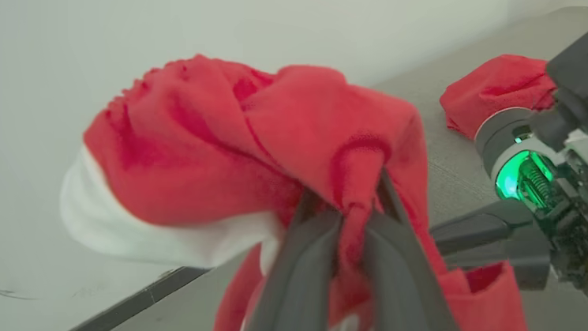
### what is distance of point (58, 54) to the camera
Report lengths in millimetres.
431 mm

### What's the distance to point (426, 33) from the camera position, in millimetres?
799 mm

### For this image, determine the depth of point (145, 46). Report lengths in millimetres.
478 mm

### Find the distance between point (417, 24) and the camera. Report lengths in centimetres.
76.6 cm

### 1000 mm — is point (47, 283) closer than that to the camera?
yep

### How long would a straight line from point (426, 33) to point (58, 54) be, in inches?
26.8 in

